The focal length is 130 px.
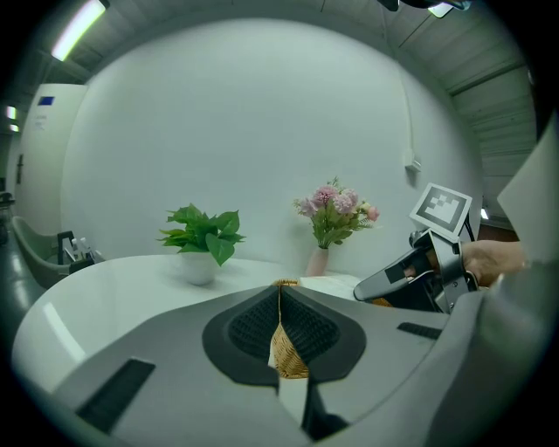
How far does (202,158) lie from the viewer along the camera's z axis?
424 millimetres

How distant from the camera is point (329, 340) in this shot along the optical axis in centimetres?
5.3

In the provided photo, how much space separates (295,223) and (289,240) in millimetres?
67

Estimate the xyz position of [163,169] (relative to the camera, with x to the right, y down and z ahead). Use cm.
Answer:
(-47.1, -21.5, 41.7)

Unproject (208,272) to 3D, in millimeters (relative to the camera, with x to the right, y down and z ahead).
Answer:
(-169, 121, 282)

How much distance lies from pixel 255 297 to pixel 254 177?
426 mm

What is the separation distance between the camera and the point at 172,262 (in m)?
0.333

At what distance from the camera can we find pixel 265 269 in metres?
0.444

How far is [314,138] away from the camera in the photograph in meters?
0.438

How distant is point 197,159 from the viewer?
42.3 cm

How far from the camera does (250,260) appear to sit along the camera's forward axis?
1.582ft

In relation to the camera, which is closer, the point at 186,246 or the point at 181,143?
the point at 186,246

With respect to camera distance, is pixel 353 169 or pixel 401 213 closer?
pixel 353 169

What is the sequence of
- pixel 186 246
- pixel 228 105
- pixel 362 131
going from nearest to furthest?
pixel 186 246, pixel 228 105, pixel 362 131

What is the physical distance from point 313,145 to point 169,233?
52.2 cm

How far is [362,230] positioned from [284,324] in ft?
1.775

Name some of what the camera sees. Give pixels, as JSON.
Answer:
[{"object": "strip light", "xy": [77, 30]}]

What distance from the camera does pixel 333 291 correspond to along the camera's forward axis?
0.170m
